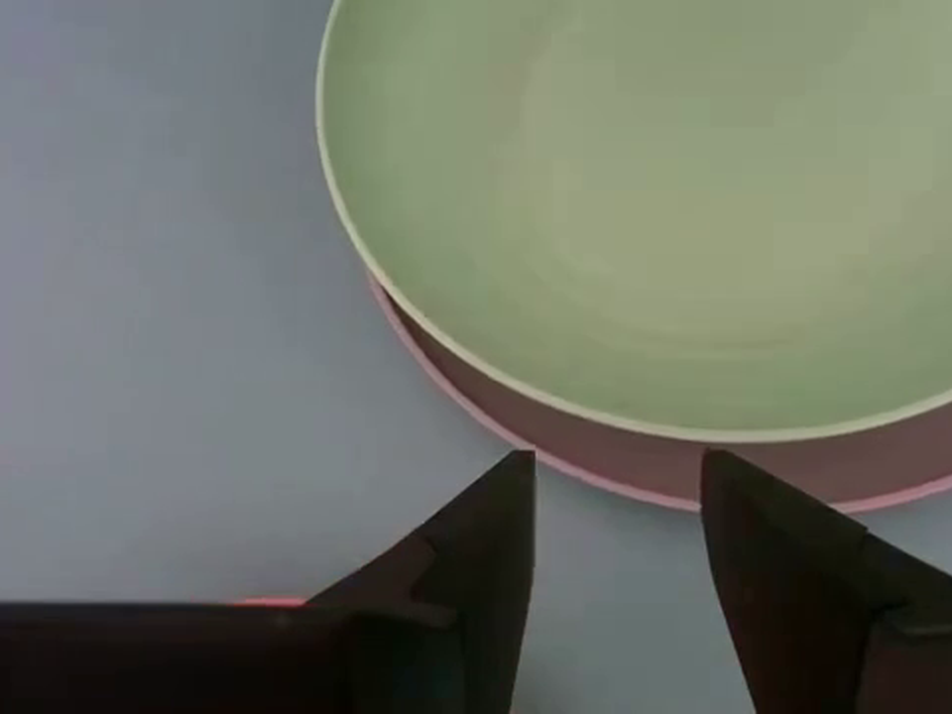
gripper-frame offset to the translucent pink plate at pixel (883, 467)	Right by 8 centimetres, then down by 3 centimetres, then forward by 5 centimetres
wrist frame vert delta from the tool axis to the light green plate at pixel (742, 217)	Up by 3 centimetres
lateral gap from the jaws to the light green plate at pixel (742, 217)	Right by 5 centimetres
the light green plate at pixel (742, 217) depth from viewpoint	20 centimetres
